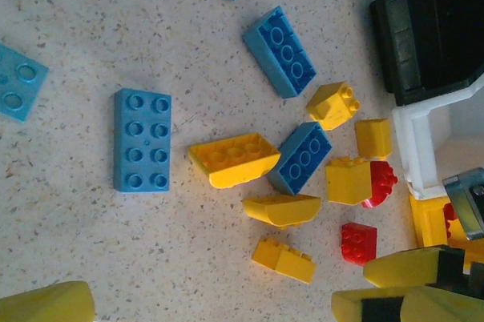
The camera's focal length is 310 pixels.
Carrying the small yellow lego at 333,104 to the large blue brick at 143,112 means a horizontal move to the left in the frame.
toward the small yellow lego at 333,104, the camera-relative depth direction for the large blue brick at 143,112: farther
